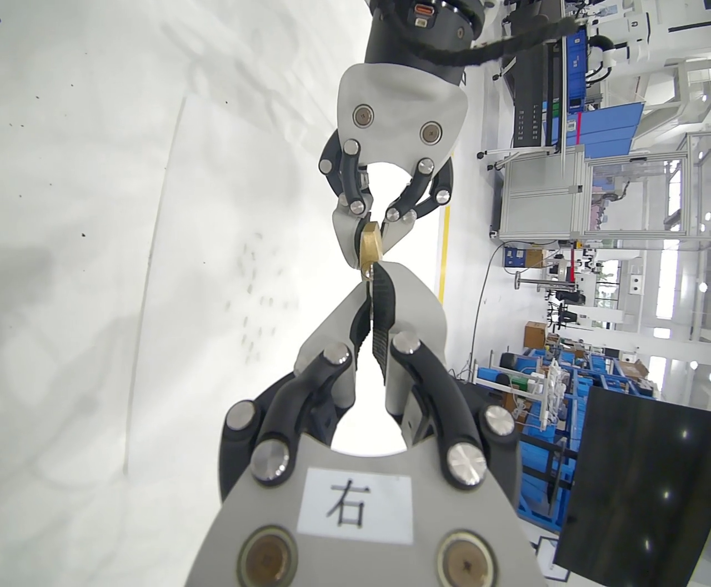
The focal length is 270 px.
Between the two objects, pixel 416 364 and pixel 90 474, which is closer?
pixel 416 364

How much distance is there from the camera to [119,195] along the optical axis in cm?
17.1

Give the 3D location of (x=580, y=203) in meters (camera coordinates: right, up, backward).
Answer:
(2.368, 0.835, -2.645)

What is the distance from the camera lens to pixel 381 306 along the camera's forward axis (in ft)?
0.35

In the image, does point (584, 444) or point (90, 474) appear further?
point (584, 444)

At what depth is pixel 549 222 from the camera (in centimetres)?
282.3

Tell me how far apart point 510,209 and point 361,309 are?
364.3 centimetres

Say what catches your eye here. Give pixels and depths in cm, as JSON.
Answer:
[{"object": "brass padlock", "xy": [370, 247], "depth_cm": 15.8}]

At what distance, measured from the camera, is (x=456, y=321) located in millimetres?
2591

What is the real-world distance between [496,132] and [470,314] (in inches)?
89.28

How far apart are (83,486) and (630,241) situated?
13.307 ft

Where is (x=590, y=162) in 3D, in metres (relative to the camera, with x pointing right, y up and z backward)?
(2.519, 1.286, -2.644)

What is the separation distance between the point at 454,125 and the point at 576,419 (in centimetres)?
428.8

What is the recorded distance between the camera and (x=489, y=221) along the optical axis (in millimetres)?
3136

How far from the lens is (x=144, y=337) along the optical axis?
0.614ft

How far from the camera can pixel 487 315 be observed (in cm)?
336.9

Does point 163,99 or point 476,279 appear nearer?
point 163,99

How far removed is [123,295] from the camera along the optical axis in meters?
0.18
